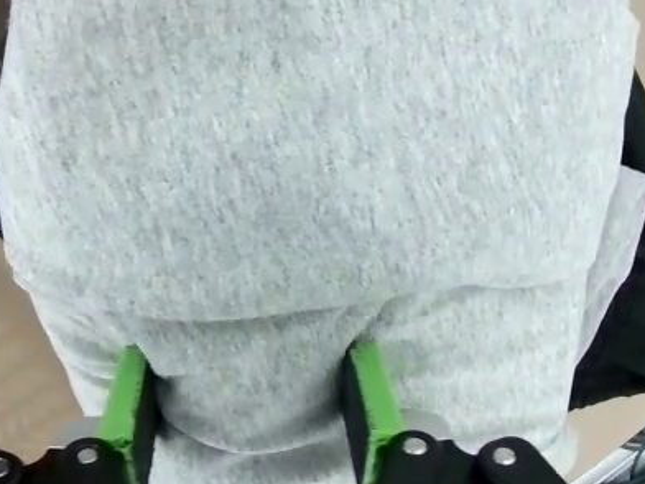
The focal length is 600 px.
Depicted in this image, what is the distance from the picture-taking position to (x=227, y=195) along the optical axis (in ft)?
0.368

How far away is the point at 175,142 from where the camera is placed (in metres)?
0.107

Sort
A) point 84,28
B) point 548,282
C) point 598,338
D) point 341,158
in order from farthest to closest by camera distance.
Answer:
point 598,338, point 548,282, point 341,158, point 84,28

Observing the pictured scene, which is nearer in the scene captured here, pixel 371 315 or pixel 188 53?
pixel 188 53

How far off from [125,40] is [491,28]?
71 mm

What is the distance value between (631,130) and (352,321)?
4.21 inches

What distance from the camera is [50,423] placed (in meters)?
0.314

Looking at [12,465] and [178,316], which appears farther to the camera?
[178,316]

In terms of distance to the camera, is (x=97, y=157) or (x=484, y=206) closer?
(x=97, y=157)

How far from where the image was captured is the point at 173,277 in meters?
0.116

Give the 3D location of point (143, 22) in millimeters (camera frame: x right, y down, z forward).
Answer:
(-31, -38, 96)

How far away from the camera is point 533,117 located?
0.395 feet

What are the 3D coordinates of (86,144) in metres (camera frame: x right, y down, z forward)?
(-0.044, -0.018, 0.103)

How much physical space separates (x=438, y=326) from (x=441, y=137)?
0.047 metres

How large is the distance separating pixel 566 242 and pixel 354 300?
0.053 metres

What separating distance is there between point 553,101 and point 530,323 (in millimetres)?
56

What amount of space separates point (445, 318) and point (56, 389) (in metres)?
0.253

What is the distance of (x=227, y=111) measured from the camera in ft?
0.351

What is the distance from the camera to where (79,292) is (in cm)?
11.4

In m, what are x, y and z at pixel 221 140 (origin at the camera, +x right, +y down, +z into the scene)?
(-0.019, -0.019, 0.109)

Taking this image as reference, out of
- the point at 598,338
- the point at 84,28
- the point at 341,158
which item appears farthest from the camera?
the point at 598,338

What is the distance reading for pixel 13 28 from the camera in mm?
93

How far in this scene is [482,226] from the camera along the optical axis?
0.415 feet
